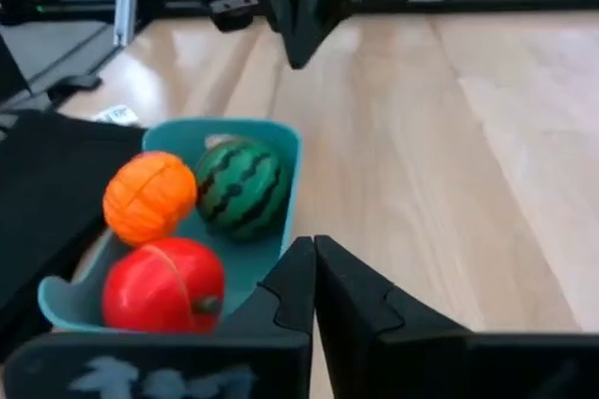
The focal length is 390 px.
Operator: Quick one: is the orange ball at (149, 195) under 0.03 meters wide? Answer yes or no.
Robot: No
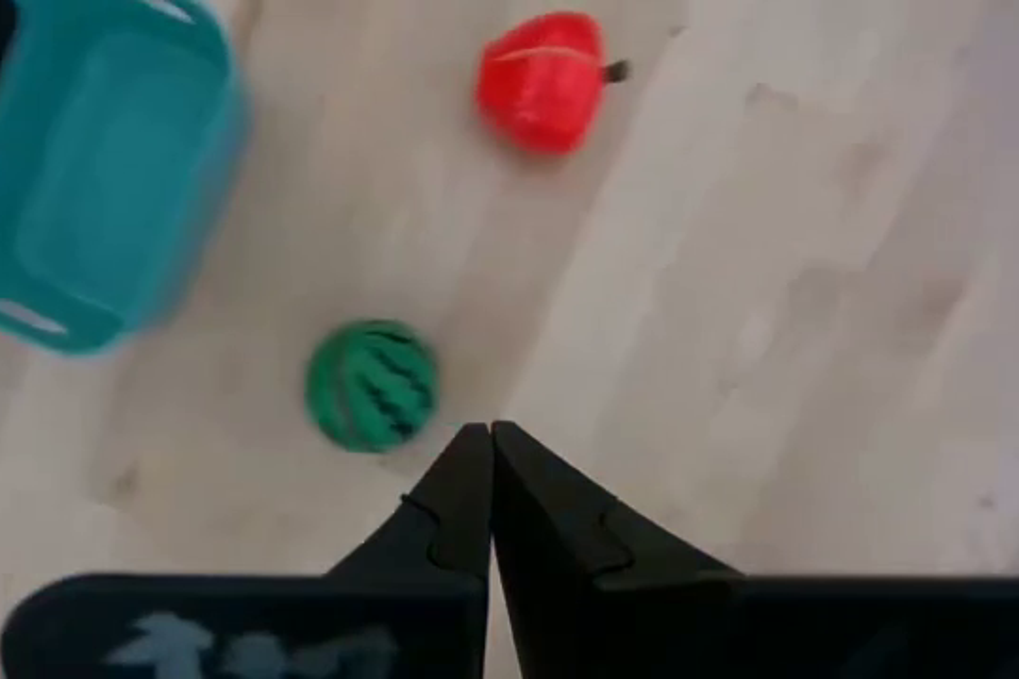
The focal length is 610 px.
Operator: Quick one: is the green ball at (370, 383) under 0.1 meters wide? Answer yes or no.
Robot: Yes
